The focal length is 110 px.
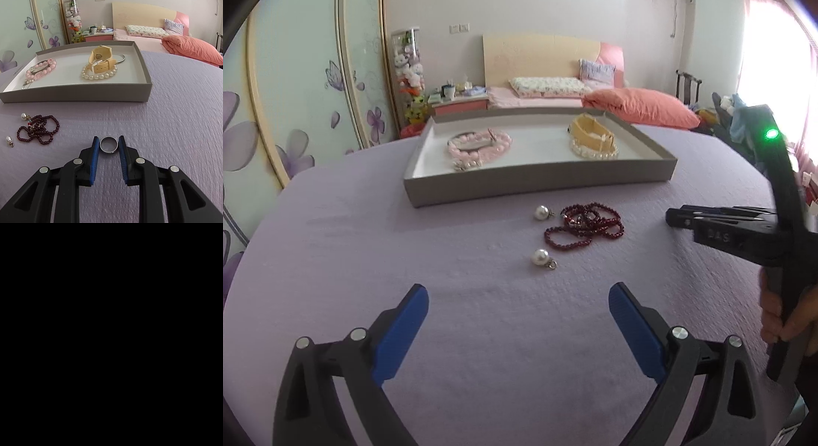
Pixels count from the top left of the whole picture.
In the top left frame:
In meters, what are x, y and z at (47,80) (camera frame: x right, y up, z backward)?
(-0.143, 0.071, -0.218)

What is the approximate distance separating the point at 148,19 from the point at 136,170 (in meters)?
2.202

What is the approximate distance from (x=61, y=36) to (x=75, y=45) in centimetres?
181.7

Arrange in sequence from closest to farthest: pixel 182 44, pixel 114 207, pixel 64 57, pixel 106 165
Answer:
pixel 114 207, pixel 106 165, pixel 64 57, pixel 182 44

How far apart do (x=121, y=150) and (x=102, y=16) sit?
2.169 m

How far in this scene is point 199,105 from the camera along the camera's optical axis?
0.522 ft

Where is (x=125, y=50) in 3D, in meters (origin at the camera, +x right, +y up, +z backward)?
(0.039, 0.169, -0.279)

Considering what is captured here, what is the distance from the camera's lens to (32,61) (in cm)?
27.4

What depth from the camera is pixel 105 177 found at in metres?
0.104

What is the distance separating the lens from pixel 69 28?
1.462 meters

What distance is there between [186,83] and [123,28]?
6.424 ft

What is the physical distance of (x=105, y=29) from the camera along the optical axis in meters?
1.519

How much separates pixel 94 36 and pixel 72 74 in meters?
1.693

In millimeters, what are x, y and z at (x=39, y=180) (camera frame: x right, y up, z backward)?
(-45, -44, -50)

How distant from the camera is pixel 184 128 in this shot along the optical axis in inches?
5.33

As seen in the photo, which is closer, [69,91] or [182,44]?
[69,91]

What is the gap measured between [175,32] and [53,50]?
209.7 centimetres

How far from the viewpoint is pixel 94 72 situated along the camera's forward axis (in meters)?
0.198

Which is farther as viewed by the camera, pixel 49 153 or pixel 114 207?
pixel 49 153

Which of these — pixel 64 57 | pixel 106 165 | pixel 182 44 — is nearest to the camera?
pixel 106 165

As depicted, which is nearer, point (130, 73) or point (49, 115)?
point (49, 115)

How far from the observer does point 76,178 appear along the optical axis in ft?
0.209

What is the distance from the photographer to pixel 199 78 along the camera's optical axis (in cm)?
21.4
